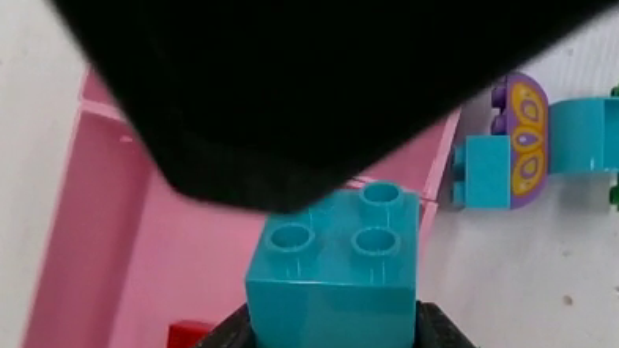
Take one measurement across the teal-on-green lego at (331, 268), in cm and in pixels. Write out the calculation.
Real size ≈ 3.1 cm
Edges: (249, 266), (415, 271)
Apparent size = √((415 - 249)² + (271 - 266)²) = 166 px
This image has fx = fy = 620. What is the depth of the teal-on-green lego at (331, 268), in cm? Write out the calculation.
Distance = focal length × real size / apparent size = 620 × 3.1 / 166 = 11.6 cm
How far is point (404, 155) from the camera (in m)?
0.326
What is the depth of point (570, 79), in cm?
32.1
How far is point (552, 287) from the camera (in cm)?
32.5
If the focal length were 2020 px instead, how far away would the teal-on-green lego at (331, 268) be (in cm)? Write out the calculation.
Distance = focal length × real size / apparent size = 2020 × 3.1 / 166 = 37.7 cm
